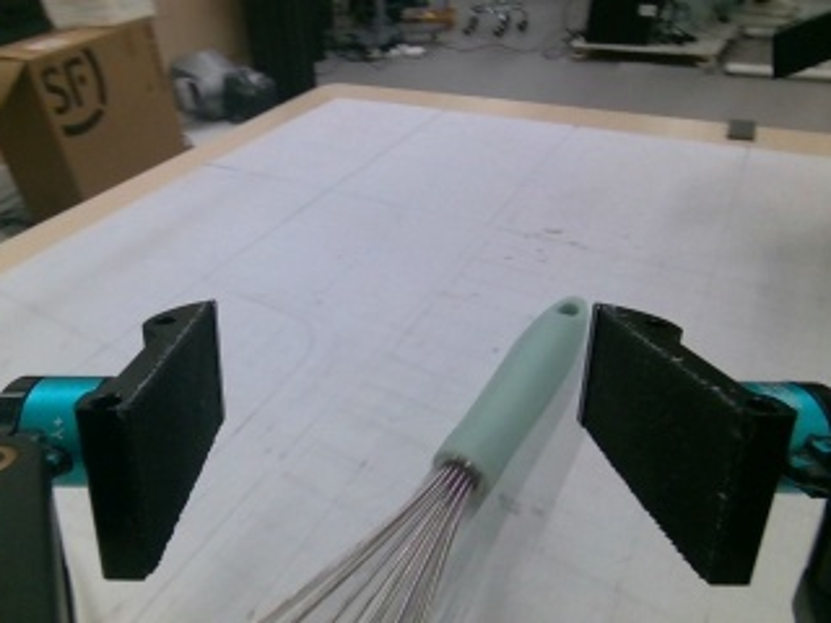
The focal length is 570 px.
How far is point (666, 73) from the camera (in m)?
2.614
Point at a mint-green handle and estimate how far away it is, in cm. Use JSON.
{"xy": [484, 442], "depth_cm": 19.4}
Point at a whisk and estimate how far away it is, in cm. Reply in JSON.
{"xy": [380, 587], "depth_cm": 18.1}
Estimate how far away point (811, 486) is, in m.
0.071
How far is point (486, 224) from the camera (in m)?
0.363
